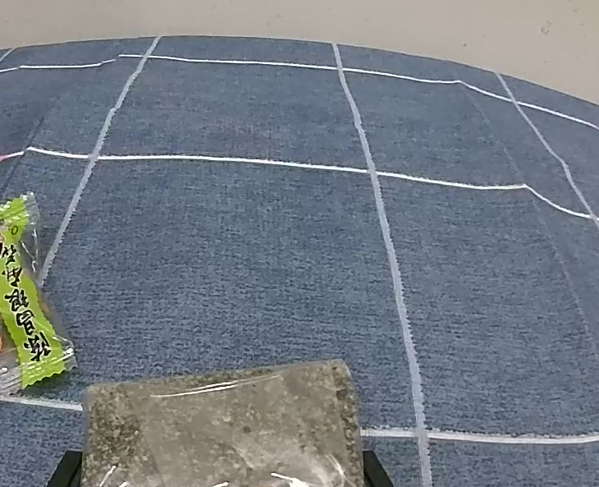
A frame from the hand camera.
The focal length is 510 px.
Give me the range from the camera to pixel (290, 321). Use inches.
6.1 in
Give me the range from the camera to pixel (345, 150). Use inches.
9.3 in
Give me the range from the camera to pixel (177, 52). Use inches.
12.5 in
Give me the range from the camera to pixel (596, 379). Use inches.
6.1 in
